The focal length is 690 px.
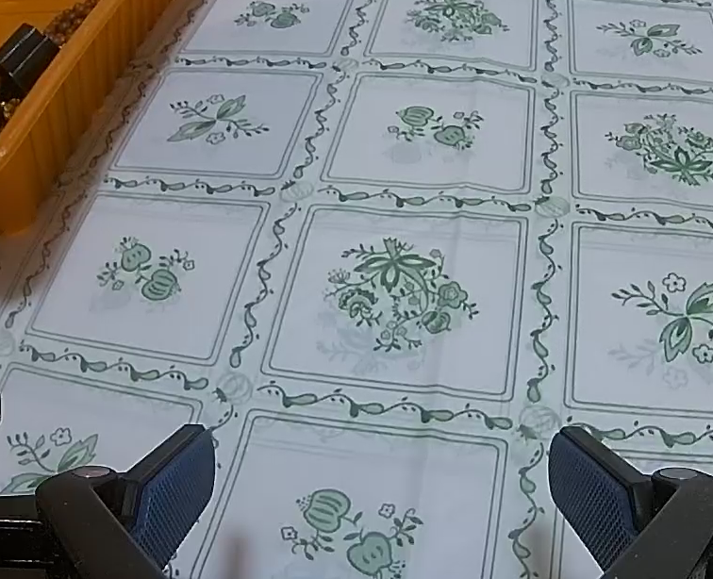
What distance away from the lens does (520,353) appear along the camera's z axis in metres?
0.227

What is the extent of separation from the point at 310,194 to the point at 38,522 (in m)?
0.209

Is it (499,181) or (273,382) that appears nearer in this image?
(273,382)

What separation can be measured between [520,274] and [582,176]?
0.186ft

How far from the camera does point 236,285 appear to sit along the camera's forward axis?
0.257 m

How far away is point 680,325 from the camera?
223 mm

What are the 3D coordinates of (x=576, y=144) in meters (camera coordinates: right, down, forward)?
(0.092, -0.060, 0.280)

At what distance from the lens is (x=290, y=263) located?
0.851ft

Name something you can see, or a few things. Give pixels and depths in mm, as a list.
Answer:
- green-flowered tablecloth (573,42): 325 mm

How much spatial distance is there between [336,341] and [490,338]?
0.052 metres

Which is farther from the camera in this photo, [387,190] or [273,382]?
[387,190]

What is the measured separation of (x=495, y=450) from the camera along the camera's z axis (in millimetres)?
209

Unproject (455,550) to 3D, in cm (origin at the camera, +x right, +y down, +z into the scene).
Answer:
(2.8, 7.5, 19.0)

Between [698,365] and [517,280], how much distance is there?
7.0 cm

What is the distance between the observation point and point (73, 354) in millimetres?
248

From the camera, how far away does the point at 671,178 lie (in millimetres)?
261

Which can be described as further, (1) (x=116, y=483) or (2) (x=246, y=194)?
(2) (x=246, y=194)

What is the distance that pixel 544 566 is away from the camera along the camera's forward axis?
0.183 metres
